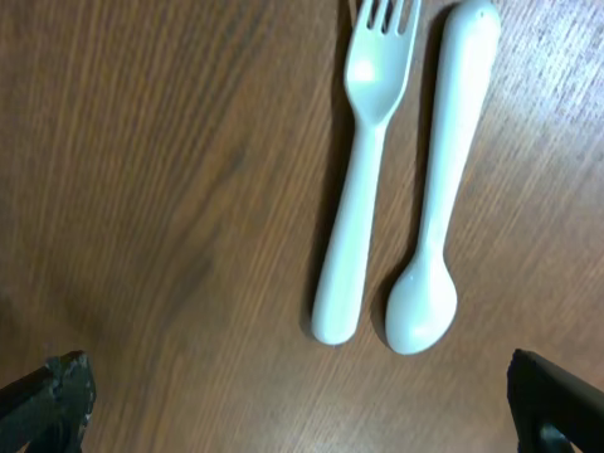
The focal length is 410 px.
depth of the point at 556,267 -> 204 mm
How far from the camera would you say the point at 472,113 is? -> 166 mm
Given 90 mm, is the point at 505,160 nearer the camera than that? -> nope
